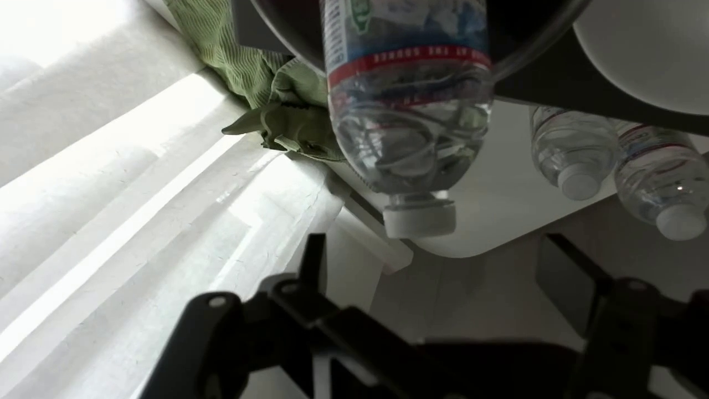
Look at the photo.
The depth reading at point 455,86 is 13 cm.
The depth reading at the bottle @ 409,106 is 13 cm.
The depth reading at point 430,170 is 14 cm.
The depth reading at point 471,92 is 14 cm.
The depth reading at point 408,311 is 80 cm.
